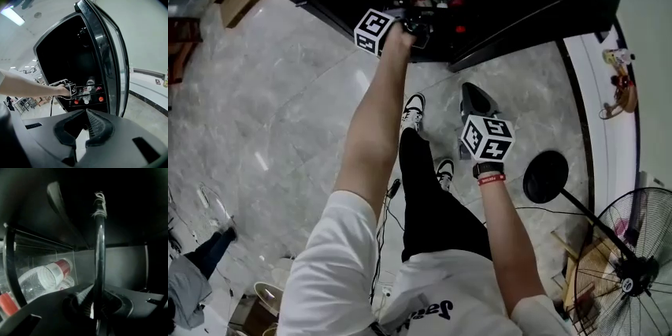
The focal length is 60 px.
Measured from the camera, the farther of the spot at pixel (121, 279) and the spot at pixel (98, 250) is the spot at pixel (121, 279).
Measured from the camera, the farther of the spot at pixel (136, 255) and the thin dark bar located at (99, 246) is the spot at pixel (136, 255).
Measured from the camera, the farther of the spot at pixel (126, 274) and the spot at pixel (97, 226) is the spot at pixel (126, 274).
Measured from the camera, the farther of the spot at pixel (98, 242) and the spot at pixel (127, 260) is the spot at pixel (127, 260).
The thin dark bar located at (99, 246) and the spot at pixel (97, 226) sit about 0.029 meters from each other.
